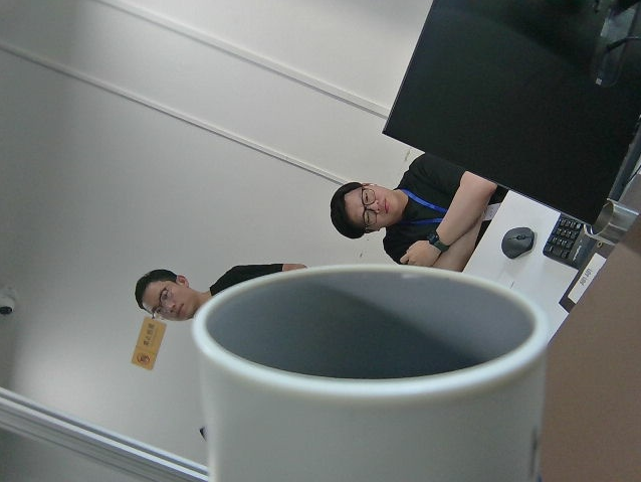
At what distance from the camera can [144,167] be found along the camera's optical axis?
2648mm

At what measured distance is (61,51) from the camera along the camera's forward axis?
2482 mm

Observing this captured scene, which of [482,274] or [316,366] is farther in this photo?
[482,274]

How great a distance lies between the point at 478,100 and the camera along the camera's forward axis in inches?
23.68

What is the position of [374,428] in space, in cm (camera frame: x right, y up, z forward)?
(1.0, -3.4, 8.4)

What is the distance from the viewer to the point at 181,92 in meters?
2.509

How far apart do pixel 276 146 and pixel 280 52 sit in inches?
18.96

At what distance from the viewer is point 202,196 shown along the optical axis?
2.679m

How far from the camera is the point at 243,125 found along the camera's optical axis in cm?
254.0

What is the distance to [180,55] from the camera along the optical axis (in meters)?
2.453

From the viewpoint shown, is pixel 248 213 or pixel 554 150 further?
pixel 248 213

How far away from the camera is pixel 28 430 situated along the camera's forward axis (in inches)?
33.08

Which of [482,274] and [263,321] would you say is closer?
[263,321]

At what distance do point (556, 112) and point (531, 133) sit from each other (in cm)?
4.3

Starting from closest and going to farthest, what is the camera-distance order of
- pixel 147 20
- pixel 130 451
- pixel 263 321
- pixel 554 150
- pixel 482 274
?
pixel 263 321 < pixel 554 150 < pixel 130 451 < pixel 482 274 < pixel 147 20

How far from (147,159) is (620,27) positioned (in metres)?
2.450

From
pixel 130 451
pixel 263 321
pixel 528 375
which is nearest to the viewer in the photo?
pixel 528 375

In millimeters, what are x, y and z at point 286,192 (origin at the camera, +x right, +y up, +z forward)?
(-191, 274, 2639)

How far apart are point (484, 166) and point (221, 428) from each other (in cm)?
58.3

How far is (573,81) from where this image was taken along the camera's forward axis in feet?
2.006

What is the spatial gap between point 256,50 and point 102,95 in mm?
881

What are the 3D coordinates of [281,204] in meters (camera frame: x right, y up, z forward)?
(-0.222, 0.207, 2.661)

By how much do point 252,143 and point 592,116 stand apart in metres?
2.111
